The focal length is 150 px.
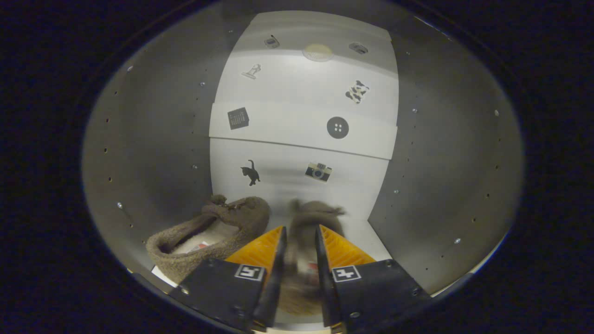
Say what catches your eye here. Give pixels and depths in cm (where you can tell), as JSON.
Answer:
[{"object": "brown fuzzy slipper", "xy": [306, 273]}, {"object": "white shoe cabinet", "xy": [153, 139]}, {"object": "black cat sticker", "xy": [250, 173], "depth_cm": 25.3}, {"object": "cabinet floor", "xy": [366, 234], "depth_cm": 24.4}]

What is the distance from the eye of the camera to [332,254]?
9.5 centimetres

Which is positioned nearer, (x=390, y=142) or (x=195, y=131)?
(x=195, y=131)

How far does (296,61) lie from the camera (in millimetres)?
196

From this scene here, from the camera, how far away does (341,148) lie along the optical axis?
0.792 ft

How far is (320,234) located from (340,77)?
27.1cm

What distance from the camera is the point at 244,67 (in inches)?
7.71

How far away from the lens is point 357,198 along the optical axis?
269 mm

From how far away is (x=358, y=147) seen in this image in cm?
24.1

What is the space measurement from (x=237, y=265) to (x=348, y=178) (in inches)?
9.01

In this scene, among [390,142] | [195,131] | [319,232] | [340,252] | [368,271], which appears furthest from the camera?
[390,142]

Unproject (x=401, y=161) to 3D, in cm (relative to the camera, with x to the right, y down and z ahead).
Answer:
(16.7, -2.2, 21.4)

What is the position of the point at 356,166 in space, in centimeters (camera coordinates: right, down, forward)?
(9.5, -1.3, 25.1)

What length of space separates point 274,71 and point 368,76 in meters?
0.168

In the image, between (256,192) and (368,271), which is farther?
(256,192)

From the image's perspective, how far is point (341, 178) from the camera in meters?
0.256

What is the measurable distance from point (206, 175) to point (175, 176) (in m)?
0.084

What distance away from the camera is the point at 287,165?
9.81 inches
